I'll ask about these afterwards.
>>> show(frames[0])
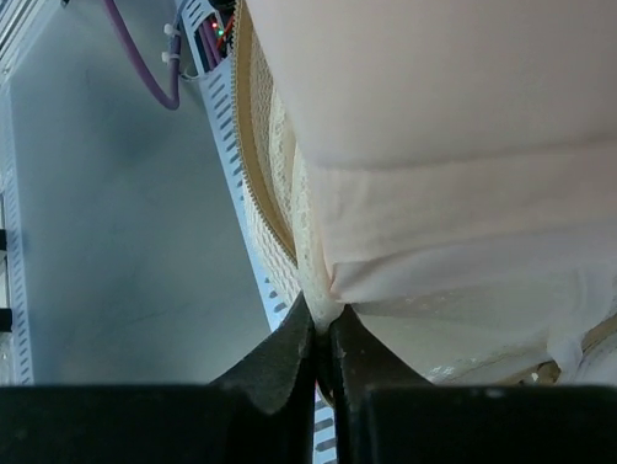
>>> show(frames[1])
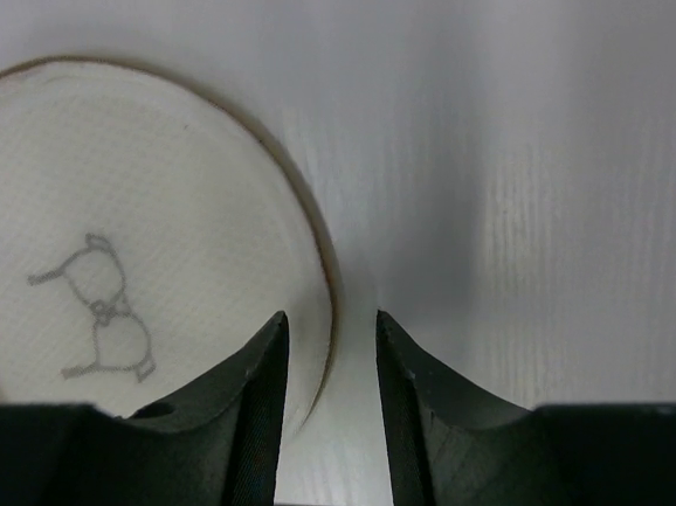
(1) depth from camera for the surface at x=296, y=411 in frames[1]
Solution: 6.4 inches
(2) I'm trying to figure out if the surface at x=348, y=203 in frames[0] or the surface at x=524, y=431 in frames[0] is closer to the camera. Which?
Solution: the surface at x=524, y=431 in frames[0]
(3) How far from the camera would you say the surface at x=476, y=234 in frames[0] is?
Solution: 4.5 inches
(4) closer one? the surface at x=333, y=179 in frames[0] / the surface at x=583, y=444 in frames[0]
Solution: the surface at x=583, y=444 in frames[0]
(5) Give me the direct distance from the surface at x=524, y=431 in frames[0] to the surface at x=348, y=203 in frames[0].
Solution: 3.5 inches
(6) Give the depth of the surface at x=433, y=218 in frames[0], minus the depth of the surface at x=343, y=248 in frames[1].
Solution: -1.3 inches
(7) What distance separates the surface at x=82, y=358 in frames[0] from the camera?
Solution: 18.3 inches
